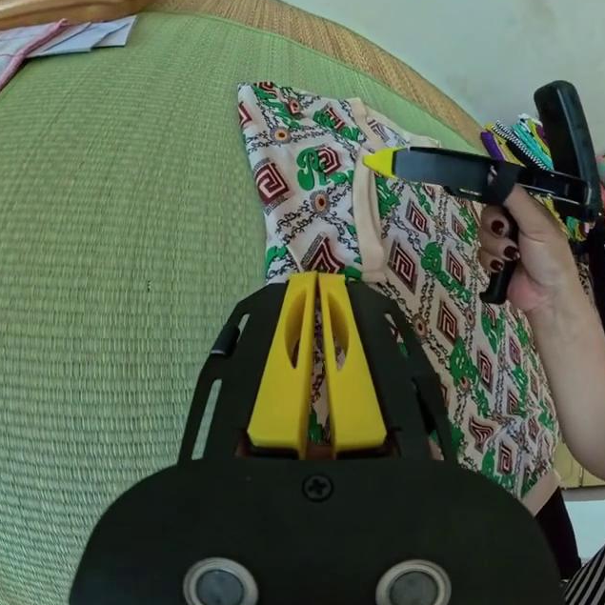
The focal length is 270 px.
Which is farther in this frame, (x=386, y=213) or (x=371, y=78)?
(x=371, y=78)

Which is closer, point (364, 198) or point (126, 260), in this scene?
point (126, 260)

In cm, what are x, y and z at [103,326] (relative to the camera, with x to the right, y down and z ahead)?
(-15.1, 2.0, 17.2)

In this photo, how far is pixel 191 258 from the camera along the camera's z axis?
218mm

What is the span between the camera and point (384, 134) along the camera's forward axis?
16.34 inches

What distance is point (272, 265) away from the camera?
0.245 meters

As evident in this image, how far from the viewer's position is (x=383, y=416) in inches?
2.70

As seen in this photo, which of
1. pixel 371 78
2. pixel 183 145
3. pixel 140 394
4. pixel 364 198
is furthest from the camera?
pixel 371 78

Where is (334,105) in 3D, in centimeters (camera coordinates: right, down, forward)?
(5.1, -32.9, 37.0)

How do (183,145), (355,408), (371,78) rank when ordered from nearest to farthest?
(355,408)
(183,145)
(371,78)

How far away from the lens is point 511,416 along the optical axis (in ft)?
1.160

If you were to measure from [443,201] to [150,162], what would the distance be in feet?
1.596

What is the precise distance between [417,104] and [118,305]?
828 millimetres

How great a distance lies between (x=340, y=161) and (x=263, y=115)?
0.120m

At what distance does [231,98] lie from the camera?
0.287 metres

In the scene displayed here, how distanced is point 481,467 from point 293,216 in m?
0.414

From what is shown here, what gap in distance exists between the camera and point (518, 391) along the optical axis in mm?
389

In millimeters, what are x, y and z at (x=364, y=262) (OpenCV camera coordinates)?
(71, -45, 297)

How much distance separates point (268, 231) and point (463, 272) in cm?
34.7

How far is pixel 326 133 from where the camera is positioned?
1.102ft

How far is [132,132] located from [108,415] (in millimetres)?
268

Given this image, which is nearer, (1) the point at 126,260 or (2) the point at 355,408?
(2) the point at 355,408

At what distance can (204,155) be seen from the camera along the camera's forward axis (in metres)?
0.248
